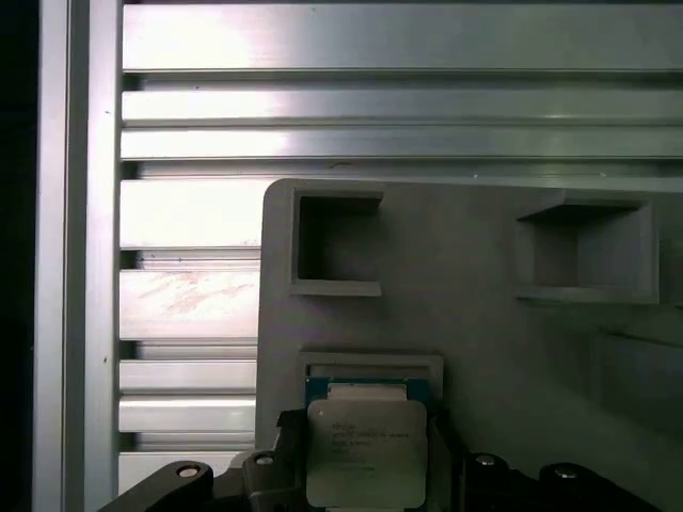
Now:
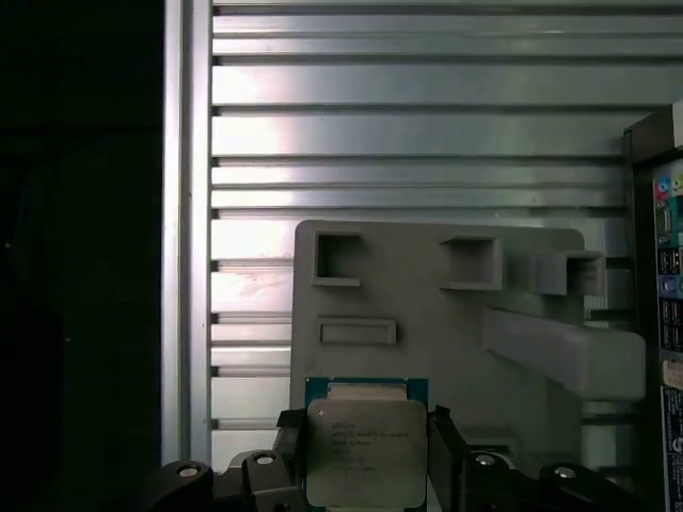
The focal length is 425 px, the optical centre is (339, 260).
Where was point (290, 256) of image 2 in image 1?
[256, 243]
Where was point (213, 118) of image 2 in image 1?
[126, 7]
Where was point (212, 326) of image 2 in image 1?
[122, 364]
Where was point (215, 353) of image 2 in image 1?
[125, 410]
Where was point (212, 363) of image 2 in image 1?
[121, 427]
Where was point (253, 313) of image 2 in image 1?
[192, 340]
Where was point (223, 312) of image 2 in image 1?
[140, 338]
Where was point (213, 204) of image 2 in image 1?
[125, 154]
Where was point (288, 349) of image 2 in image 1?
[249, 401]
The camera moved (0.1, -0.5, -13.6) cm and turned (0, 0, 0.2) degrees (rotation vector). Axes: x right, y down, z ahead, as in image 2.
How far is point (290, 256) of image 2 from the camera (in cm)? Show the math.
In image 1: (256, 243)
Lens distortion: small
With the camera's turn undone = (256, 243) rotated by (0, 0, -0.2) degrees = (256, 243)
Shift in x = 256 - 290 = -34 px
Pixels from centre = 256 - 339 = -83 px
Depth = (focal length * move right - pixels from centre * move ahead) / shift = (425 * 0.1 - (-83) * (-13.6)) / (-34) = (42.5 - 1128.8) / (-34) = -1086.3 / (-34) = 31.9 cm
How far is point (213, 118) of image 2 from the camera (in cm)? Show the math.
In image 1: (126, 7)
Lens distortion: small
With the camera's turn undone = (126, 7) rotated by (0, 0, -0.2) degrees = (125, 8)
Shift in y = 8 - 118 = -110 px
Pixels from centre = 8 - 260 = -252 px
Depth = (focal length * move down - pixels from centre * move ahead) / shift = (425 * (-0.5) - (-252) * (-13.6)) / (-110) = (-212.5 - 3427.2) / (-110) = -3639.7 / (-110) = 33.1 cm
